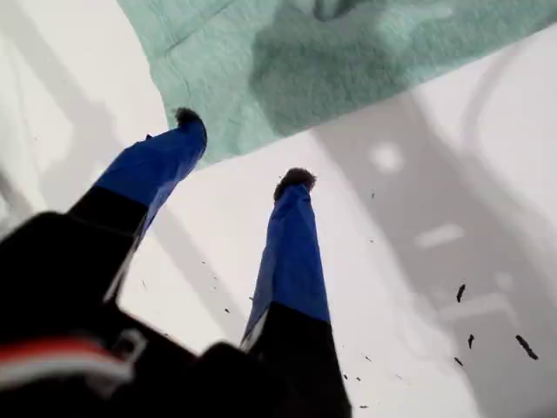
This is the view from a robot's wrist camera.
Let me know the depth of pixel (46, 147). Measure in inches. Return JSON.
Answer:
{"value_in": 12.9}
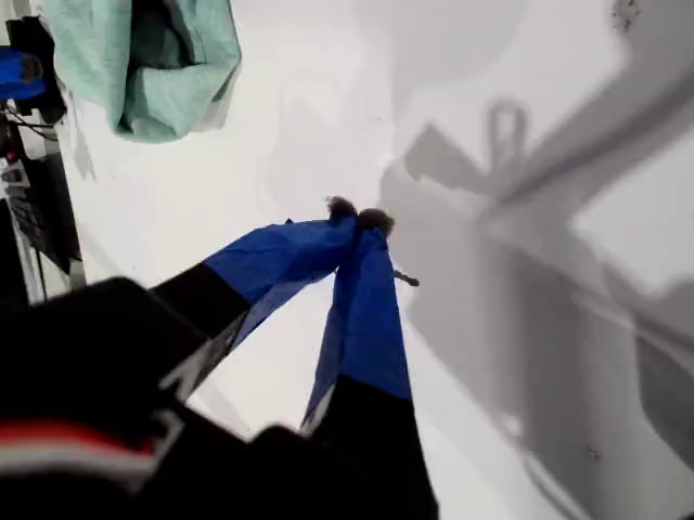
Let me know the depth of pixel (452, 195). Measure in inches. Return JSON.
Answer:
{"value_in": 6.5}
